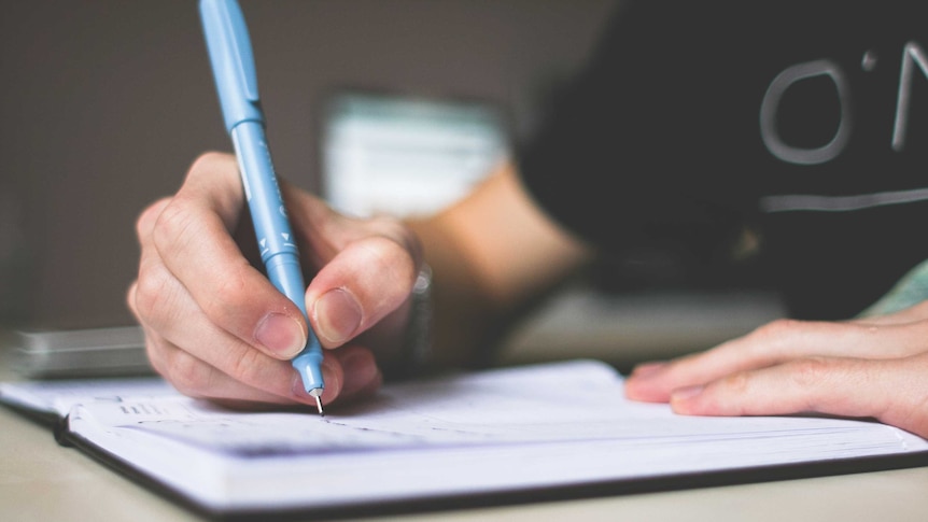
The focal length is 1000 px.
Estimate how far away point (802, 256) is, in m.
0.445
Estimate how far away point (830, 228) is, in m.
0.426
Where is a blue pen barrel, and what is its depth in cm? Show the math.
Pixel: (276, 235)
Opposite edges: (243, 123), (319, 390)
Apparent span = √((319 − 243)² + (390 − 123)²) = 278 px
True span ≈ 8.3 cm
Depth = focal length × true span / apparent span = 1000 × 8.3 / 278 = 29.9 cm
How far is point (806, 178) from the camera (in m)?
0.438
